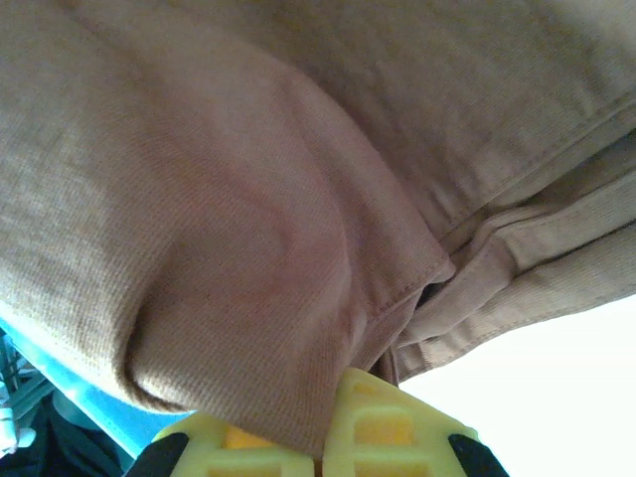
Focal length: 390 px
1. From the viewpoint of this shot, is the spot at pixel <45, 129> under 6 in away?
Yes.
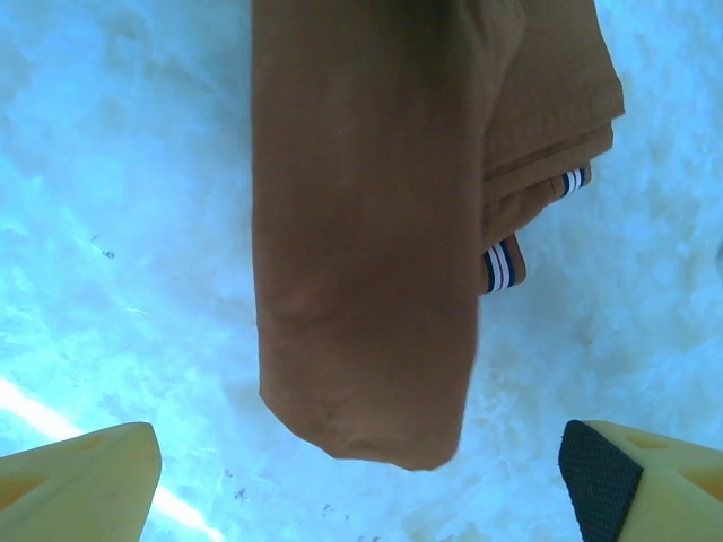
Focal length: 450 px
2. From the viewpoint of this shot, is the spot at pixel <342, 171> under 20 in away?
Yes.
